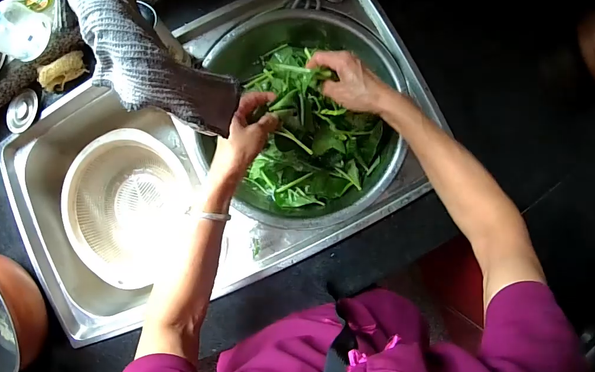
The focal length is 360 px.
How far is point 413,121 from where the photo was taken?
1.285 ft

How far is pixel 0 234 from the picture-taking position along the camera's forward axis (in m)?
0.530

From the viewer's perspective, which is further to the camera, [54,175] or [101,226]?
[101,226]

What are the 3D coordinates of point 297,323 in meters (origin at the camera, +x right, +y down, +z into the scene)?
(0.001, 0.178, 0.444)

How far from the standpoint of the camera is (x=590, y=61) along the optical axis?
521 mm

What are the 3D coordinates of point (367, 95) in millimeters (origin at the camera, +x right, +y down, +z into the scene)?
(83, -107, 414)

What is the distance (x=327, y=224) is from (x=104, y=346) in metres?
0.451

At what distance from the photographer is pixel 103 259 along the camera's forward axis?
0.654 metres

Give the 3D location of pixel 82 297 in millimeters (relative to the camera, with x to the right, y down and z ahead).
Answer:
(-390, 216, 557)

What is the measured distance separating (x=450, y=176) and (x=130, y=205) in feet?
2.082

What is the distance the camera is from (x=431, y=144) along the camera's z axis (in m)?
0.381

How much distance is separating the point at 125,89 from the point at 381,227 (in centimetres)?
43.0

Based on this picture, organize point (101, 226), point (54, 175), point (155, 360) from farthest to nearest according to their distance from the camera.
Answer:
point (101, 226), point (54, 175), point (155, 360)

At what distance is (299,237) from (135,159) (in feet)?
1.324

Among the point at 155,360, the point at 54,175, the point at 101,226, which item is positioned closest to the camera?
the point at 155,360

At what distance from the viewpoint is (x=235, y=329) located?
1.740 ft

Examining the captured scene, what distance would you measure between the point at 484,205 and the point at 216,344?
439mm

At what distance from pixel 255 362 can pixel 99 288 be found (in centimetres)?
41.8

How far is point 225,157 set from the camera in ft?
1.382

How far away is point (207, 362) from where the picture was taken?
589 millimetres

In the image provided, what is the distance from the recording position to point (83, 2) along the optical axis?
0.174 metres
